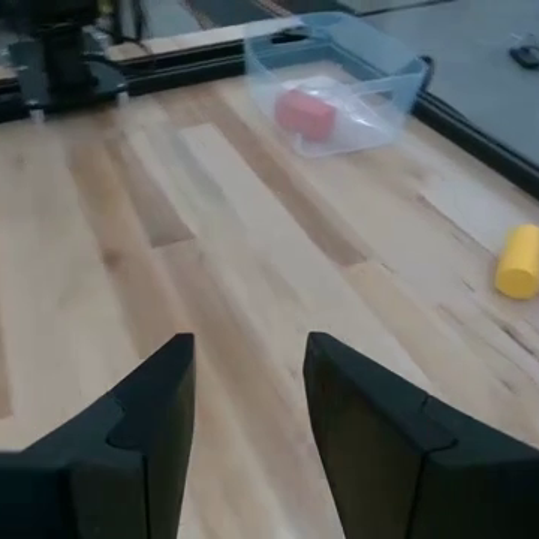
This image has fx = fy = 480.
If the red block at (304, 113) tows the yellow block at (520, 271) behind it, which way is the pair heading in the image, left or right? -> left
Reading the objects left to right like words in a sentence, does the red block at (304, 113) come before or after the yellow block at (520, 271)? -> before
